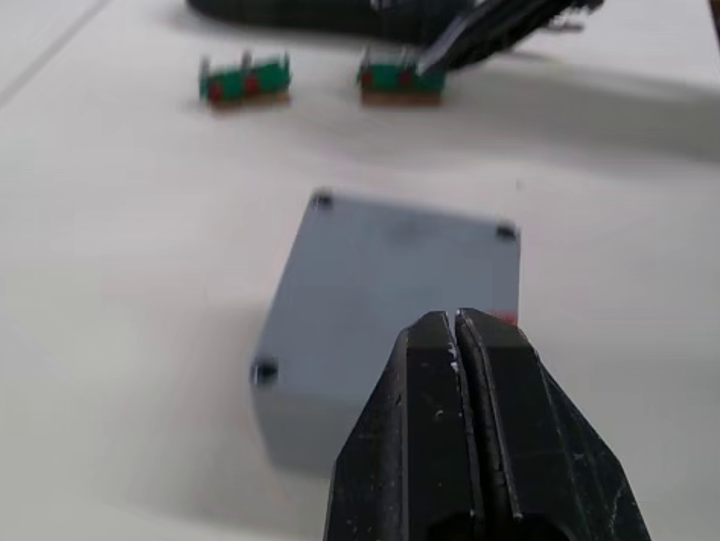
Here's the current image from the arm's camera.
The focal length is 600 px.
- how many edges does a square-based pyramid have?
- eight edges
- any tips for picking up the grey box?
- open the jaws wide enough first, then grip it by two opposite sides and lift it gently.
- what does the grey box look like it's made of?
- it looks like it's made of hard plastic, though painted metal is possible too.
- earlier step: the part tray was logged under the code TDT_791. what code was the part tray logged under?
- it was logged under TDT_791.
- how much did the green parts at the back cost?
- can't tell that from a photo
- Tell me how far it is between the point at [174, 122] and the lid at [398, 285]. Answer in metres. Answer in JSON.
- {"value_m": 0.192}
